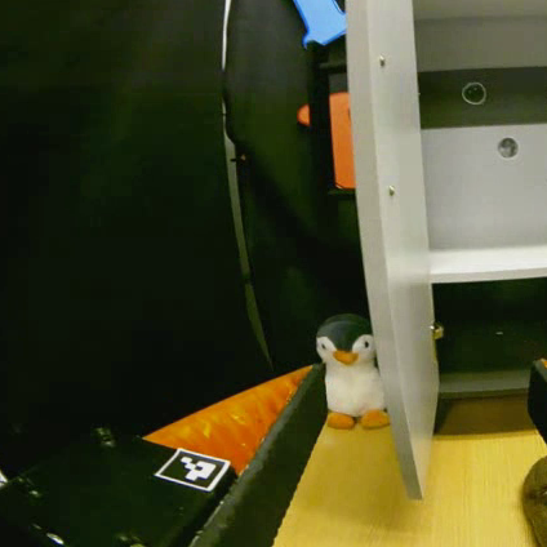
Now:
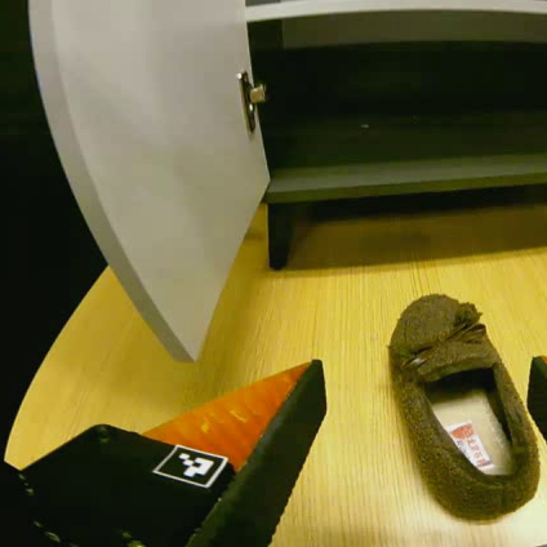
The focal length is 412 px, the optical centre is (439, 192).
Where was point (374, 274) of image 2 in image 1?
[507, 438]
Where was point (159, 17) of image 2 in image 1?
[413, 326]
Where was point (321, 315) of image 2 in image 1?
[469, 465]
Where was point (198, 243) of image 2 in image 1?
[424, 444]
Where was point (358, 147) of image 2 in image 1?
[499, 351]
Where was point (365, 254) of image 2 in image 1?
[500, 427]
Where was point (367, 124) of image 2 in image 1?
[502, 326]
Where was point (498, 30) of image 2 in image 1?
out of view
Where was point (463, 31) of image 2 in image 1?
out of view
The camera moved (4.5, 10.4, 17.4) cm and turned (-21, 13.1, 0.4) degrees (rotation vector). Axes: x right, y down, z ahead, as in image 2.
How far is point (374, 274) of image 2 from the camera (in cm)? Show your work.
Match in image 1: (507, 438)
Lens distortion: too large to triangulate
Estimated depth ≈ 43.4 cm
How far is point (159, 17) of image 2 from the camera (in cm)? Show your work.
Match in image 1: (413, 326)
Lens distortion: too large to triangulate
Estimated depth ≈ 15.5 cm
